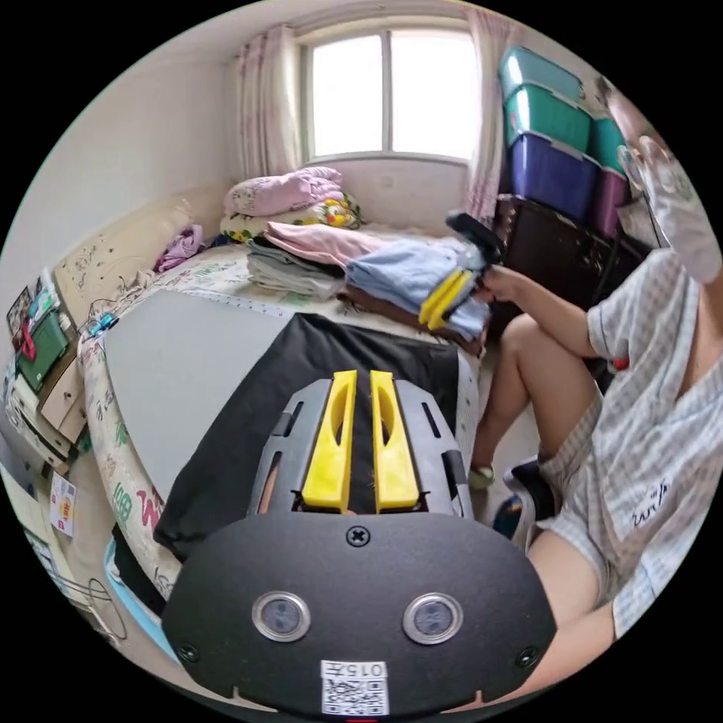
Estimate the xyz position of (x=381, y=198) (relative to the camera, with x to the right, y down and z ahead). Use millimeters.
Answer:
(150, -1274, 1375)

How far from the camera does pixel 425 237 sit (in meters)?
1.24

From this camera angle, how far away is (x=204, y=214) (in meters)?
1.41

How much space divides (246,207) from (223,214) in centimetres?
77.4

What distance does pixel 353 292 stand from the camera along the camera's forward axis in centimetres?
55.9

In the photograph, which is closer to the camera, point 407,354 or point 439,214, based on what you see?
point 407,354

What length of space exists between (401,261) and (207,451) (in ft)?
2.10

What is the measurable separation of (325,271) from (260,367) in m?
0.37

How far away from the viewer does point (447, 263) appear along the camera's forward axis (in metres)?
0.57

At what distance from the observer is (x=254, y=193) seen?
1062 millimetres

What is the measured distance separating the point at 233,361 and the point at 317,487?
448 mm

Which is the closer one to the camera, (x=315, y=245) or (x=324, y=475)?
(x=324, y=475)

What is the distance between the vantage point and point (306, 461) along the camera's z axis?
2.69 inches

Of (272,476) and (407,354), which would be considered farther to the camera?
(407,354)

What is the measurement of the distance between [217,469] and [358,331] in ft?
1.20

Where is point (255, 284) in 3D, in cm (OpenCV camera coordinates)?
(-39.7, -29.0, 71.7)

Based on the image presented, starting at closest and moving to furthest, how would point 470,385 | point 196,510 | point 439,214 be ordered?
point 196,510 < point 470,385 < point 439,214

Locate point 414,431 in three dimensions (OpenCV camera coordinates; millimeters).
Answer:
(21, 28, 80)

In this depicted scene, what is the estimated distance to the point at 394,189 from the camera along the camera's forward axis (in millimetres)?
1298

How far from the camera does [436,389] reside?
345 mm

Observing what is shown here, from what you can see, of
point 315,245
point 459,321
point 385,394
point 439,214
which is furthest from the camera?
point 439,214

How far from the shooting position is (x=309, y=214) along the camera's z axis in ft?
3.50

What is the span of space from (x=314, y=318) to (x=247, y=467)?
0.34 m
